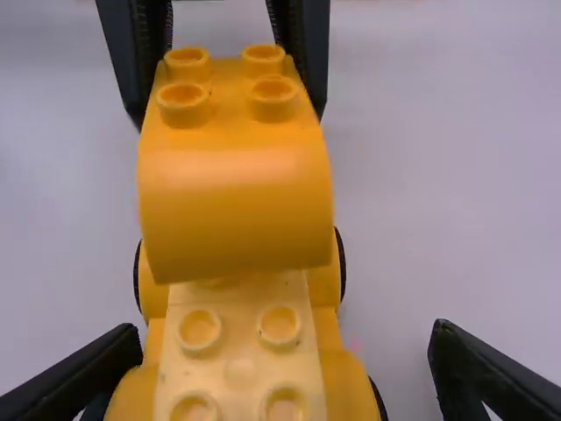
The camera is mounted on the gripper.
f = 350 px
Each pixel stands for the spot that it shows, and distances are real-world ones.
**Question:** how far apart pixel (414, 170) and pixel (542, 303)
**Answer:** 0.076m

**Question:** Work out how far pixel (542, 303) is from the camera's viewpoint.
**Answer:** 0.121m

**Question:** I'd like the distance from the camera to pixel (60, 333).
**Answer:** 0.112m

